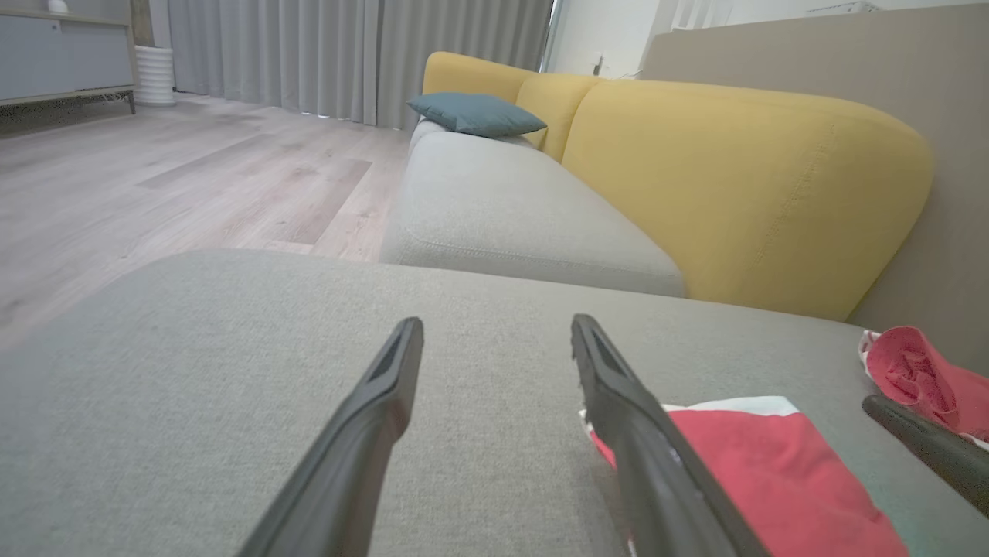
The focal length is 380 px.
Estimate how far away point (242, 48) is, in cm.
295.8
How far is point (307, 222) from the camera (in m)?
1.335
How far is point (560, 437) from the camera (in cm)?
24.7
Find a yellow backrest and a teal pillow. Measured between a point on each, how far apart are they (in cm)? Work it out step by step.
Yellow backrest: pixel (770, 182), depth ≈ 60.8 cm
Teal pillow: pixel (479, 114), depth ≈ 157.4 cm
Offset in the image plane ≈ 77.1 cm
Depth offset = 157.4 − 60.8 = 96.6 cm
Total distance = √(offset in the image plane² + depth offset²) = √(77.1² + 96.6²) = 123.6 cm
